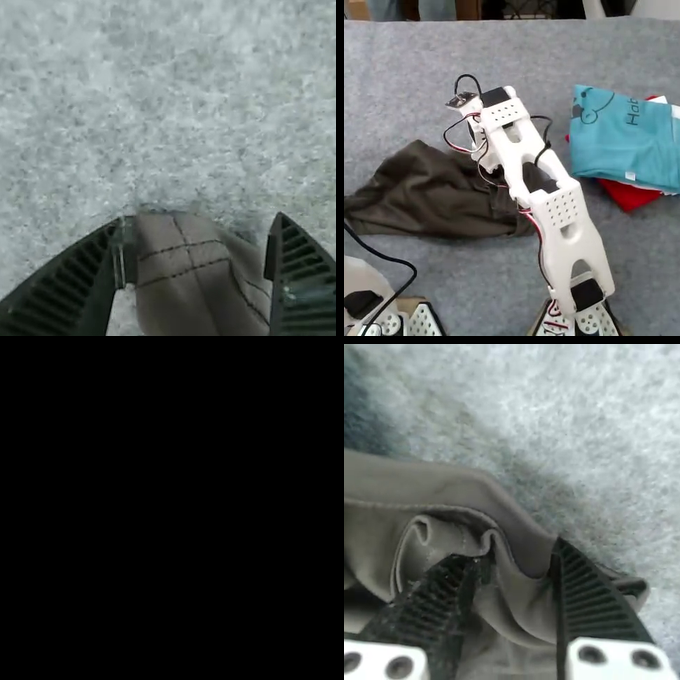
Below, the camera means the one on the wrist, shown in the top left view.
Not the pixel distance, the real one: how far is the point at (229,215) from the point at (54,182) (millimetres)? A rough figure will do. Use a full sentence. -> distance from the point at (229,215) to the point at (54,182) is roughly 53 millimetres
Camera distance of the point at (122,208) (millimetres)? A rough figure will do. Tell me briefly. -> The depth of the point at (122,208) is 134 millimetres.
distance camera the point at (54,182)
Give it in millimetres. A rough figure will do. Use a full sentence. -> The point at (54,182) lies at roughly 130 millimetres from the camera.
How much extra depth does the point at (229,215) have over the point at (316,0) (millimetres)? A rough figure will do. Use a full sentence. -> Compared with the point at (316,0), the point at (229,215) is farther from the lens by 25 millimetres.
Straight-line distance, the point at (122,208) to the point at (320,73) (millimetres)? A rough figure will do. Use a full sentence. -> Taking depth into account, the point at (122,208) and the point at (320,73) are 67 millimetres apart.
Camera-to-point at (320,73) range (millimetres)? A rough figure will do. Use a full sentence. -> The camera's distance to the point at (320,73) comes out to 119 millimetres.
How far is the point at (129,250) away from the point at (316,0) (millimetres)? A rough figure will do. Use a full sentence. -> In the real scene, the point at (129,250) and the point at (316,0) are separated by 78 millimetres, point to point.
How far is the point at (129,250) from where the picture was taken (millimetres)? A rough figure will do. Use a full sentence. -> From the viewpoint of this photo, the point at (129,250) is 119 millimetres away.
